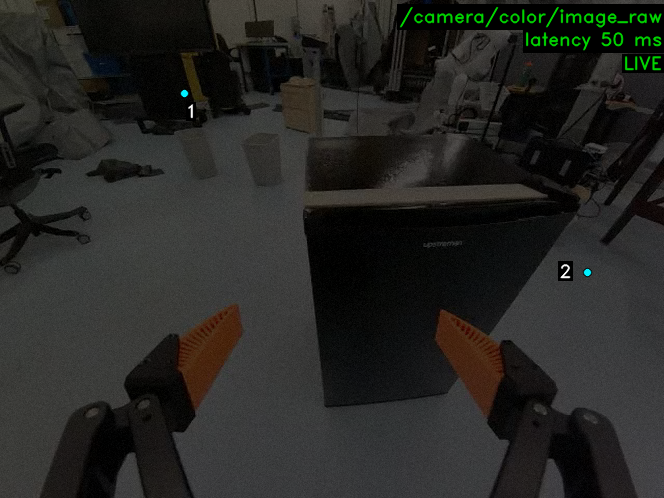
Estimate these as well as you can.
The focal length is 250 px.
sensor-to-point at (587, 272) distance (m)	1.43
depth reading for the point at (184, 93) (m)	3.36
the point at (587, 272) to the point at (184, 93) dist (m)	4.72
